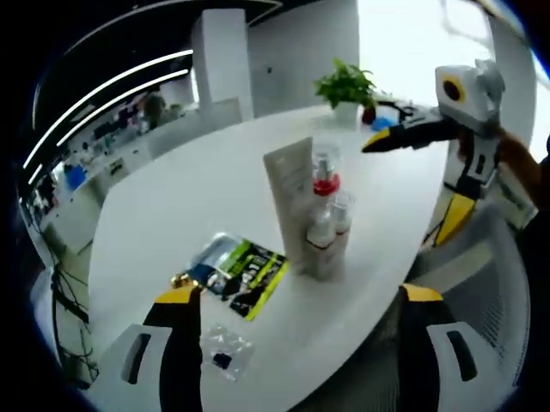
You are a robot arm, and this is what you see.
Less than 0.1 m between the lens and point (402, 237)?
No.
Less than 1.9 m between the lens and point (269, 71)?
No.
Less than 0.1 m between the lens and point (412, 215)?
No.
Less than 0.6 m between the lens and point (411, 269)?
Yes.
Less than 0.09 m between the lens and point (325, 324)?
No.
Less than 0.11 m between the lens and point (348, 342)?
No.
